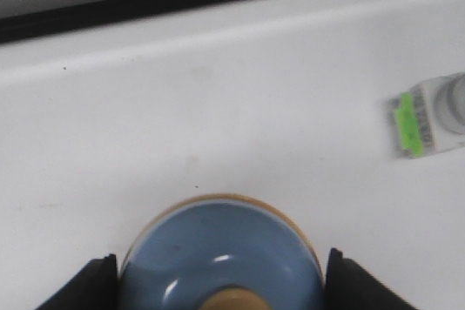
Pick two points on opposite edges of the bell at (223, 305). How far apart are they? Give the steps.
Real size ≈ 5.0 cm
Edges: (118, 305), (321, 305)
Apparent size = 321 - 118 = 203 px
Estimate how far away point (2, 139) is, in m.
0.219
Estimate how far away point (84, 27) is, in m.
0.229
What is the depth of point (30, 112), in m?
0.222
